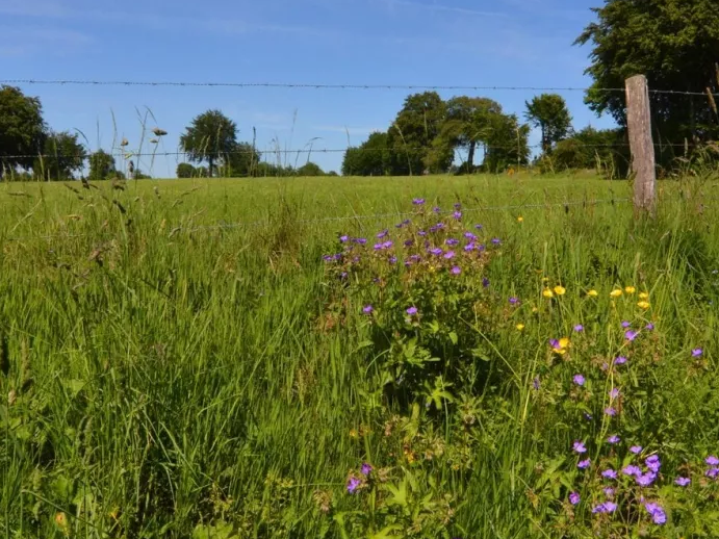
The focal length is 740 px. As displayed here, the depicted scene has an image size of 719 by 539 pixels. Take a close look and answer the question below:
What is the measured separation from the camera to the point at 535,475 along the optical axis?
2.38 meters

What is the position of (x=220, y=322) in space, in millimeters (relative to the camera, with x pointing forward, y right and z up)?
(3117, -556, -198)

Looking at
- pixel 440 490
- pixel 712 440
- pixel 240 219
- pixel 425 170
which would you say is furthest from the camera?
pixel 425 170

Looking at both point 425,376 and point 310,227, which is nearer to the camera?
point 425,376

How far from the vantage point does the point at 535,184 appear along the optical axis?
6.07 metres

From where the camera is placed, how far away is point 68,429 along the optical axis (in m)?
2.28

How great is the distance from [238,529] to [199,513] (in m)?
0.28

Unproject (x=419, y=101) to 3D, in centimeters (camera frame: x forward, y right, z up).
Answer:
(6011, 522, 1421)

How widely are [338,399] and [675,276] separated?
2205 millimetres

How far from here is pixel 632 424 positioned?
2.50 meters

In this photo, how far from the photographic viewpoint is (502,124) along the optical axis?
20.7 feet

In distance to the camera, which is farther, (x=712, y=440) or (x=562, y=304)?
(x=562, y=304)

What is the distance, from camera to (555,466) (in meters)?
2.18

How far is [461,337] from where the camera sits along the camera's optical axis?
309 cm

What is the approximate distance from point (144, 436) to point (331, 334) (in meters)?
1.04

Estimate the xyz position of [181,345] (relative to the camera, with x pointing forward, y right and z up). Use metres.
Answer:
(2.73, -0.62, -0.26)

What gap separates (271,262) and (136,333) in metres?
1.40

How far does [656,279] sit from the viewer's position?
3.79 m

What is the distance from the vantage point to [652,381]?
258 cm

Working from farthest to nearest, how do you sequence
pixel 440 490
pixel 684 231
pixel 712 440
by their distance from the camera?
pixel 684 231
pixel 712 440
pixel 440 490

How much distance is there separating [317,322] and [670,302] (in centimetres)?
183

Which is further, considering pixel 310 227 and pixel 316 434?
pixel 310 227

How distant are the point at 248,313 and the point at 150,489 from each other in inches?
44.8
